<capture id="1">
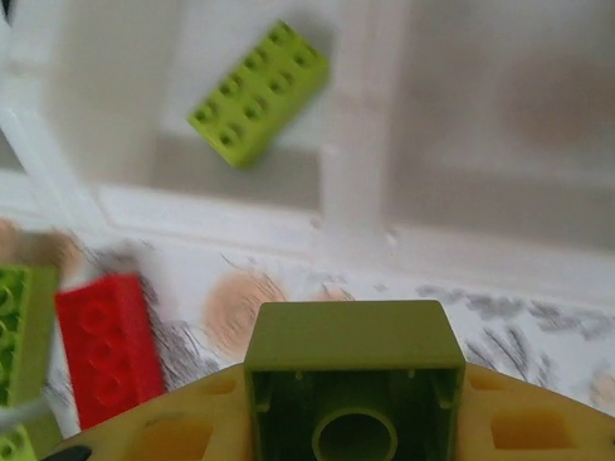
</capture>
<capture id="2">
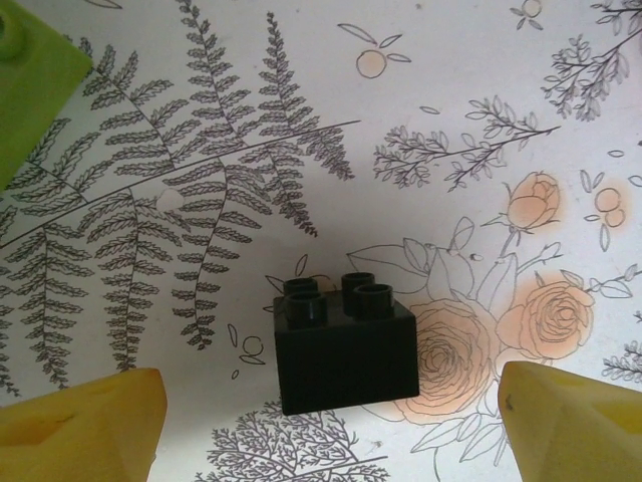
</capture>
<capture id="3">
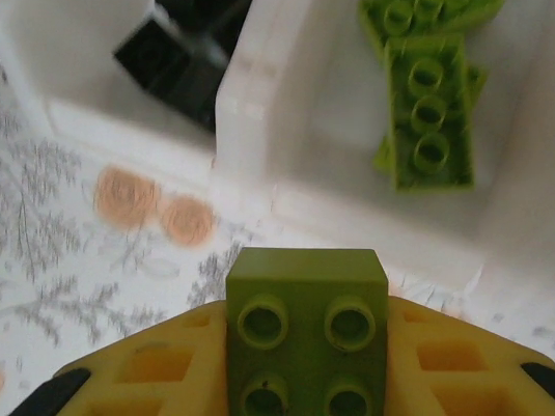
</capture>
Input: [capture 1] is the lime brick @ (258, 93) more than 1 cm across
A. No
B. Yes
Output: B. Yes
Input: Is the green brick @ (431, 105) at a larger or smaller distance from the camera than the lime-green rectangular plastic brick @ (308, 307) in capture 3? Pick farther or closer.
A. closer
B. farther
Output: B. farther
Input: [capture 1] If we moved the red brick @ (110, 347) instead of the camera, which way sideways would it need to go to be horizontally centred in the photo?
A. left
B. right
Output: B. right
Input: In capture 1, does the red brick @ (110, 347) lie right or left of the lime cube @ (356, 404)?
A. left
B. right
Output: A. left
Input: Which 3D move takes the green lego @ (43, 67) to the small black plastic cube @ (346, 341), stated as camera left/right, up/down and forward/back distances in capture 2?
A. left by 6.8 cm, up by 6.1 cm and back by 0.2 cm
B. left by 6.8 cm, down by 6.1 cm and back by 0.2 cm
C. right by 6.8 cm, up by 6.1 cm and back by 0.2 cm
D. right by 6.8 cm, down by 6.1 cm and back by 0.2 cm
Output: D. right by 6.8 cm, down by 6.1 cm and back by 0.2 cm
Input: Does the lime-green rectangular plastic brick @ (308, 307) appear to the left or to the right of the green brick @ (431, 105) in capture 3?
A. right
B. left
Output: B. left
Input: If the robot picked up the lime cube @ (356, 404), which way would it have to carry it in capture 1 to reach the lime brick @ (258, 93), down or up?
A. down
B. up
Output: B. up
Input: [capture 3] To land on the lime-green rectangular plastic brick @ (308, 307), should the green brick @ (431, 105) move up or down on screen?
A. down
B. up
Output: A. down
